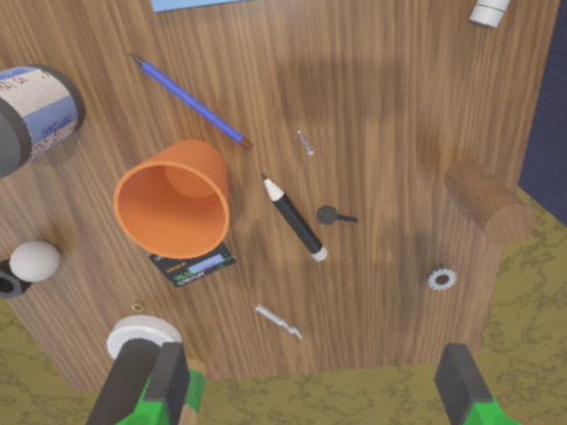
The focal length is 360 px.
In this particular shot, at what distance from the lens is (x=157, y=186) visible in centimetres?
33.7

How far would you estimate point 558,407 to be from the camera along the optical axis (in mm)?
2018

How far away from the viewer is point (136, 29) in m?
0.291

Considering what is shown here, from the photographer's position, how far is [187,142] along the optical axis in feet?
1.061

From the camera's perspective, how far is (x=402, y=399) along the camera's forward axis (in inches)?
78.34

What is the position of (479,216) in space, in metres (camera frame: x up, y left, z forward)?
(-0.003, -0.156, 0.286)

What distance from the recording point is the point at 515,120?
32.3cm

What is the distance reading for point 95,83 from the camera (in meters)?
0.313

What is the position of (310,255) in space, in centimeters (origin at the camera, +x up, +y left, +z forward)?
(-4.8, -3.0, 40.5)

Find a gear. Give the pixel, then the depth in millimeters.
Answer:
[440, 271], 402 millimeters

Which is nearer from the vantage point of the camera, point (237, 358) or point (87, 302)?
point (87, 302)

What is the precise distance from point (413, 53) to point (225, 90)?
0.159 m

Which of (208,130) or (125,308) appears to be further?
(125,308)

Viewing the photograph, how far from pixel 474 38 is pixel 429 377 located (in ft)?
6.512

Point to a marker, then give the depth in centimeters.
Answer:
[295,220], 36.2 centimeters

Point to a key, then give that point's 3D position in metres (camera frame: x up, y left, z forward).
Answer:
[331, 216], at (-0.004, -0.050, 0.374)

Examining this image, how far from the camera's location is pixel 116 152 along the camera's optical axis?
345 mm

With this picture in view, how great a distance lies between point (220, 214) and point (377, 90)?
6.82 inches

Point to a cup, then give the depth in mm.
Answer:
[176, 201], 351 mm

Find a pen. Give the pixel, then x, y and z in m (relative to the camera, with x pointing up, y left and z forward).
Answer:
(191,102), at (0.094, 0.078, 0.312)

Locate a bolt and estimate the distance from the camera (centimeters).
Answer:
[305,142], 33.2 centimeters

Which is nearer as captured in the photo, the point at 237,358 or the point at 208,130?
the point at 208,130

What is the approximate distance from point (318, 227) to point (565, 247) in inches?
60.14
